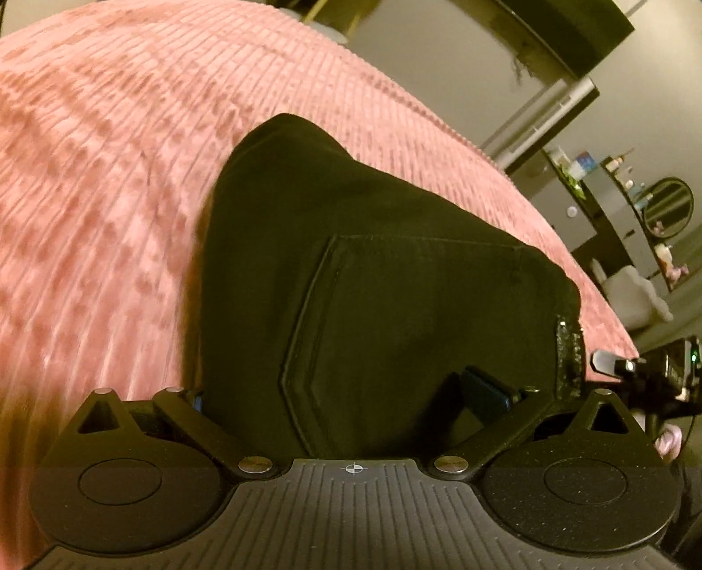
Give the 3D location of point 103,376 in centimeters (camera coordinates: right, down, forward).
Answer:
(-9.5, 3.5, 9.8)

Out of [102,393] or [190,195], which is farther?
[190,195]

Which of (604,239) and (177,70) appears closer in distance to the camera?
(177,70)

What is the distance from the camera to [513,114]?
1.54m

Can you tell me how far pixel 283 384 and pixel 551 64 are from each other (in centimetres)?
202.4

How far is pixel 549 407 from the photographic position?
7.8 centimetres

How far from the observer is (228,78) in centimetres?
22.1

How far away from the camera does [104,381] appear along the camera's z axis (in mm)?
97

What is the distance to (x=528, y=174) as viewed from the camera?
1.48 metres

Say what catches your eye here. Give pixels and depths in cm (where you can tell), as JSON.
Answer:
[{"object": "back pocket", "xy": [396, 315]}, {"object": "black pants", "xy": [374, 271]}, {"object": "pink ribbed bedspread", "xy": [108, 195], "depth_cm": 12.8}, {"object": "round mirror", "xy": [669, 207]}]

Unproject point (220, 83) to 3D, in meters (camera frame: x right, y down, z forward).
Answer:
(-0.103, -0.159, 0.212)

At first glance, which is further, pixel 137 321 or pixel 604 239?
pixel 604 239

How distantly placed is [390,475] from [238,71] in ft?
1.00

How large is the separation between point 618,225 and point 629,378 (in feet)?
5.34

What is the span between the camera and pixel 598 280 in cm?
142.2

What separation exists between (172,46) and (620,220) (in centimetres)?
185.7

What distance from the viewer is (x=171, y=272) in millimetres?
138

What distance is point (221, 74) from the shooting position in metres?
0.22
